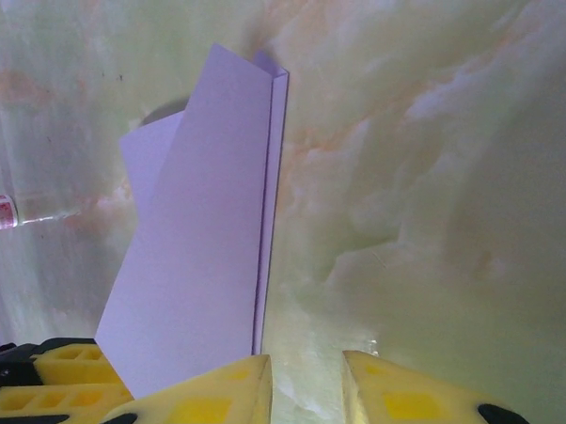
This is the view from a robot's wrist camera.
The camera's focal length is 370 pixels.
[request] how far is the paper located at (180, 319) in front of gripper along the direction its pointing
[A] 0.3 in [B] 0.5 in [C] 1.0 in [D] 0.2 in
[reply] C
[request] left or right for the paper located at (180, 319)
[A] left [B] right
[reply] A
